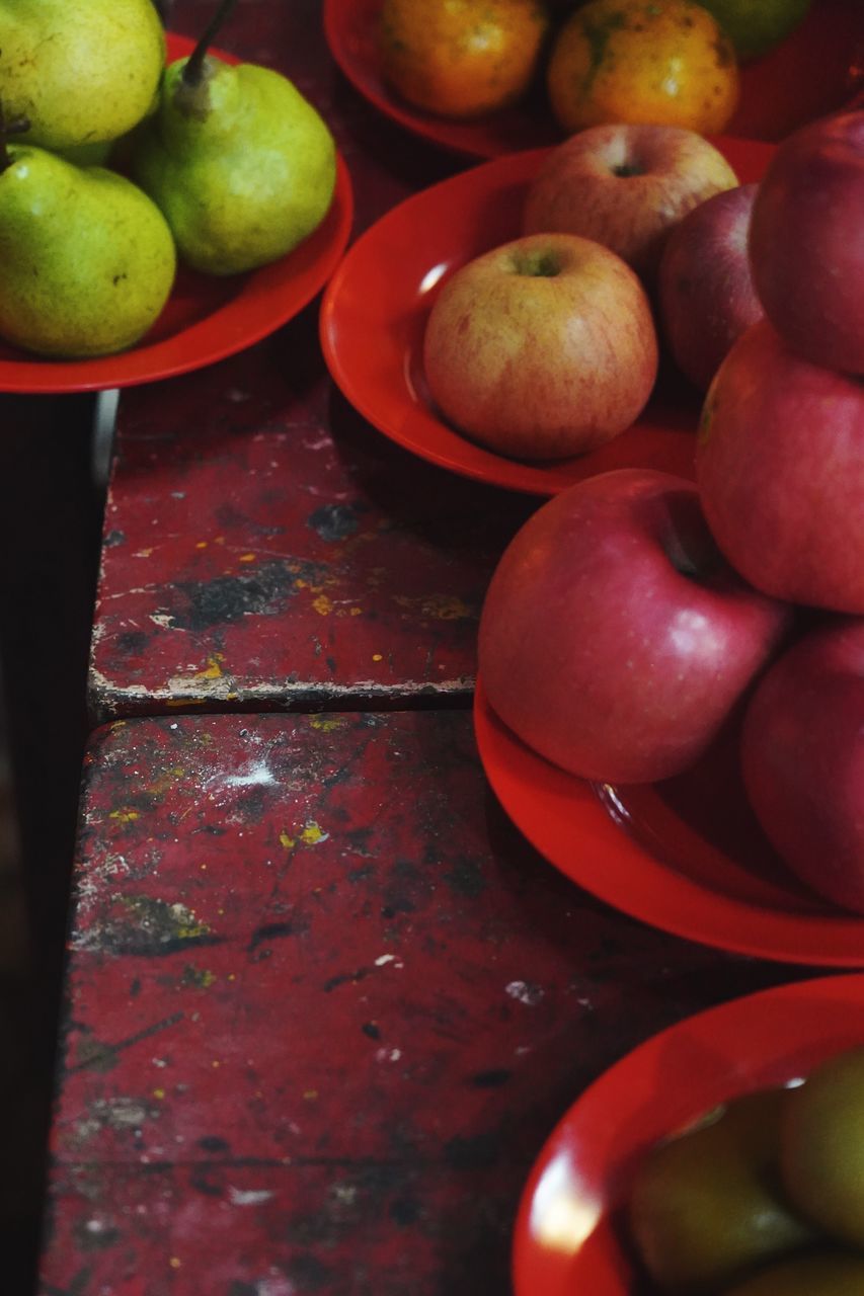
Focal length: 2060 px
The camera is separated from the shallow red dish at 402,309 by 78.6 centimeters.
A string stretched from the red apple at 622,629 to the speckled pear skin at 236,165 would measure 27.8 centimeters.
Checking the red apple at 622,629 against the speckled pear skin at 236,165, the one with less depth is the red apple.
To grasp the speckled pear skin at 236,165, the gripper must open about 7.3 centimeters.
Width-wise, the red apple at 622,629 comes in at 8.6 centimeters.
